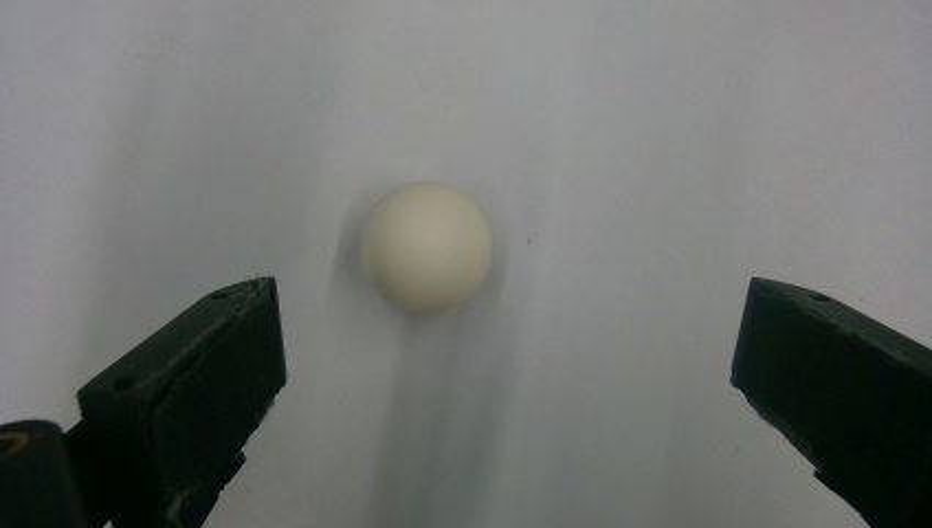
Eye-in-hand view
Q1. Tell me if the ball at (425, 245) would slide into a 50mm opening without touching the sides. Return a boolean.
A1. true

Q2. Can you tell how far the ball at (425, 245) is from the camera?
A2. About 13.3cm from the camera.

